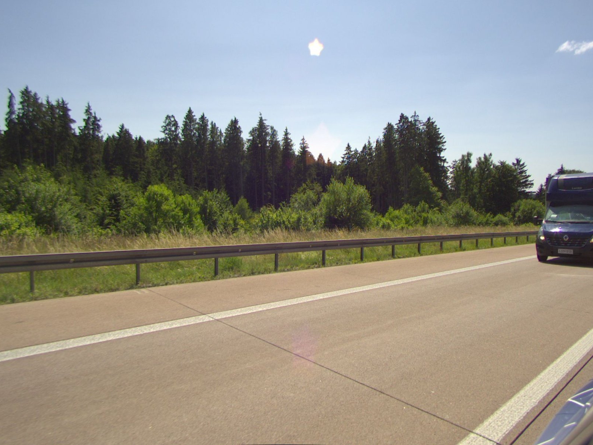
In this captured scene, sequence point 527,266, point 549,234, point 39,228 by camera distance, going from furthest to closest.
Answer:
point 39,228 > point 549,234 > point 527,266

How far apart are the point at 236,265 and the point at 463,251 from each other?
11.4 m

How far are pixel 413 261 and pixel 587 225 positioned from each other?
19.6 feet

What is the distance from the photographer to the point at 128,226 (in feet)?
91.7

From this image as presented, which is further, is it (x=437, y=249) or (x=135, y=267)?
(x=437, y=249)

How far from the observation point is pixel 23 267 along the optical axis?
21.8 feet

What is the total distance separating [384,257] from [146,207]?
2130 cm

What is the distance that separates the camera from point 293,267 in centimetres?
1076

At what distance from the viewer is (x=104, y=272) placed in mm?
8146

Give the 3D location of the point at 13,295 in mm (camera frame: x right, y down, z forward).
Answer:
(-5195, 1285, 6583)

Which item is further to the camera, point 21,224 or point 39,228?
point 39,228

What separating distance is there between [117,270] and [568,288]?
10.6 m

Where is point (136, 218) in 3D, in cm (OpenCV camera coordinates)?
(-1274, -28, 2877)

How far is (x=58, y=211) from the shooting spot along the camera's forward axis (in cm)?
2358

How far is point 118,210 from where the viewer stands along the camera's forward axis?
30722 millimetres

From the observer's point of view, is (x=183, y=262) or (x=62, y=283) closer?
(x=62, y=283)

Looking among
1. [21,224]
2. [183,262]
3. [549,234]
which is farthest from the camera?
[21,224]

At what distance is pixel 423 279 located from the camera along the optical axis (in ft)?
29.9

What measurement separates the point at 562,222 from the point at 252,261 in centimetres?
1116

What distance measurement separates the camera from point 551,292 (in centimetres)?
773

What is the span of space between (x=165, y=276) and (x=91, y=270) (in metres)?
1.93

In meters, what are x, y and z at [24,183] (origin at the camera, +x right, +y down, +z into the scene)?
(-20.57, -2.83, 27.11)

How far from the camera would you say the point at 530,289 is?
26.0ft
